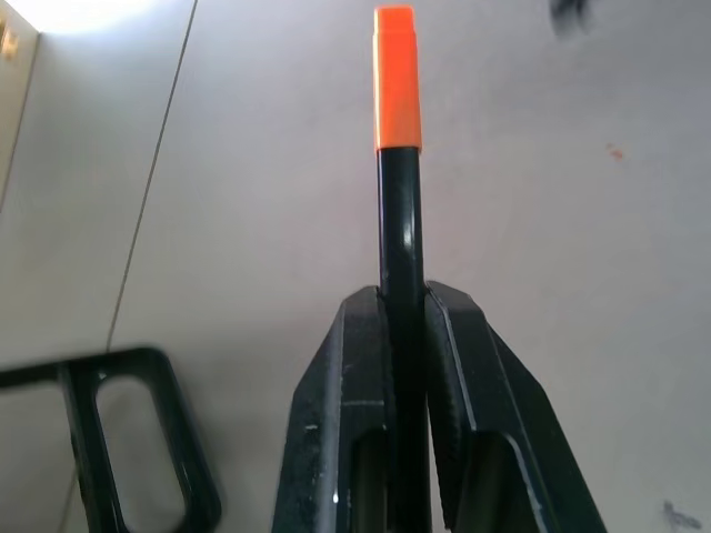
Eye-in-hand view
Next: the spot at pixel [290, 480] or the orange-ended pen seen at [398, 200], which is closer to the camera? the spot at pixel [290, 480]
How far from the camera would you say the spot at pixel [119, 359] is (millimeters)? roughly 174 millimeters
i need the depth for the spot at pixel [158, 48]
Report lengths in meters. roughly 0.281 meters
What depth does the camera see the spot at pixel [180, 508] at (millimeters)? roughly 148 millimeters
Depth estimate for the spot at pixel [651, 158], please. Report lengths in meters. roughly 0.151 meters
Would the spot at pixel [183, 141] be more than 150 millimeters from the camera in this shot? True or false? true
